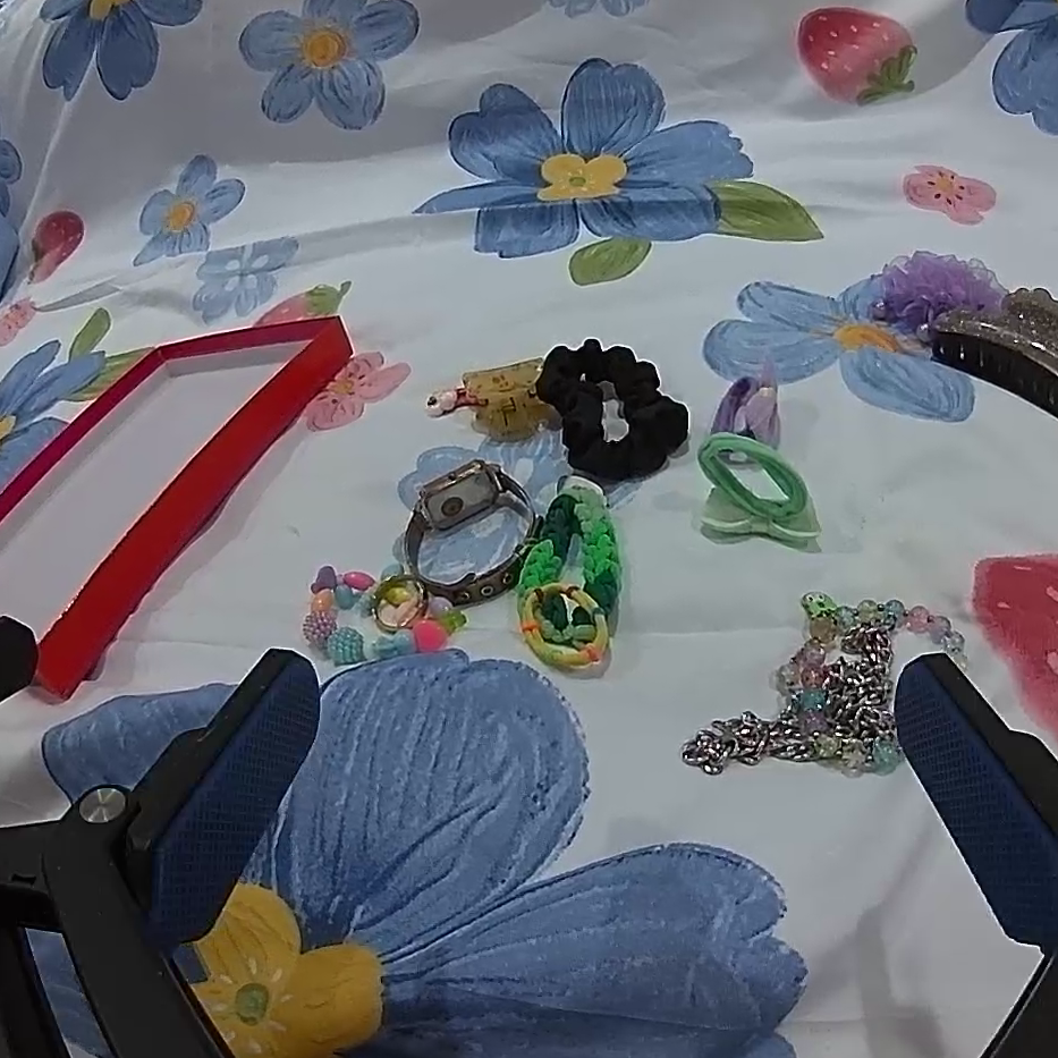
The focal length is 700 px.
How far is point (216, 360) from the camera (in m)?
0.471
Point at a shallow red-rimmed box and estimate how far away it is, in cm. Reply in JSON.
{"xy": [106, 508], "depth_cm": 35.0}
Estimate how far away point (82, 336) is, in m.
0.550
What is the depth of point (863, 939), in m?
0.137
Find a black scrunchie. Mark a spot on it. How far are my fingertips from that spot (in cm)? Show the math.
Where the fingertips would meet: pixel (607, 646), depth ≈ 12.9 cm
Black scrunchie: pixel (572, 375), depth ≈ 34.2 cm
Ahead = object depth - fingertip depth = 34.2 - 12.9 = 21.3 cm
Right of the fingertips ≈ -1.5 cm
Down from the fingertips ≈ -7.5 cm
Distance = √(ahead² + right² + down²) = √(21.3² + (-1.5)² + (-7.5)²) = 22.6 cm
